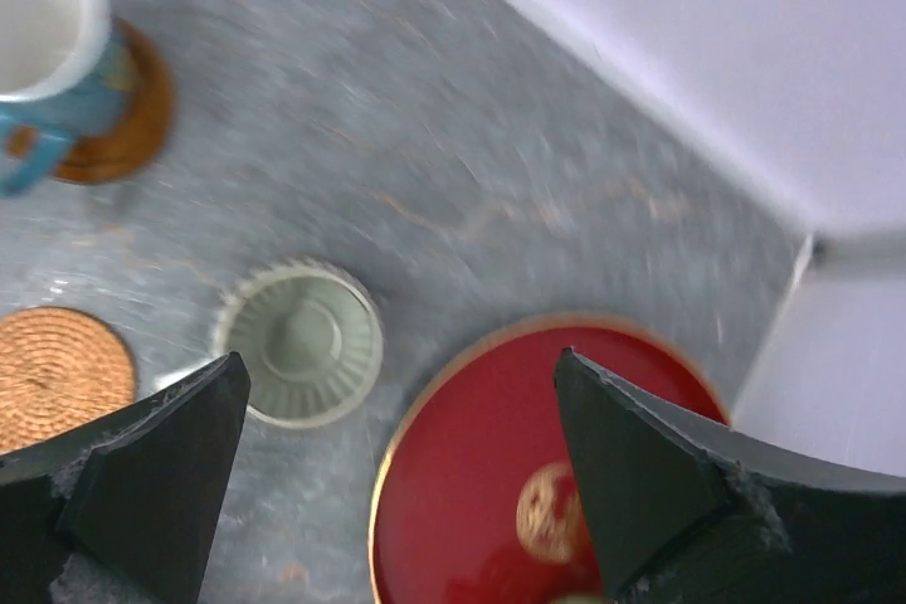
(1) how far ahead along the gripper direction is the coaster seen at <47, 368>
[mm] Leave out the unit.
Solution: 99
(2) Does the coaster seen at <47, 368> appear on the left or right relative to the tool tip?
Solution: left
